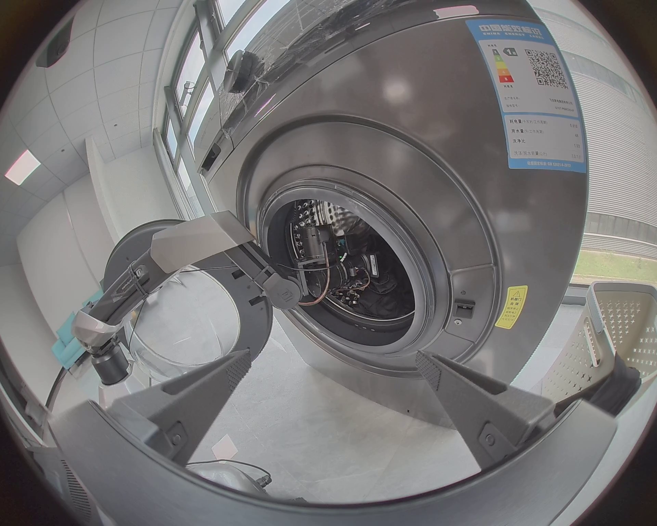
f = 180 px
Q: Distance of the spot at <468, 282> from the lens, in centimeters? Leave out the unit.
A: 14.4
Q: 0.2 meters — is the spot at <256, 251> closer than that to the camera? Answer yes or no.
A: no
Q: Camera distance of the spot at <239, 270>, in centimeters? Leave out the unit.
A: 36.6
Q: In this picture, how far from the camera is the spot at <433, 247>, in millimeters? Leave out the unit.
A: 153
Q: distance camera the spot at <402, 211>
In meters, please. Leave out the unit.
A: 0.154
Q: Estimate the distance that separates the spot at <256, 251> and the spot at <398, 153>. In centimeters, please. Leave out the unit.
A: 22.7
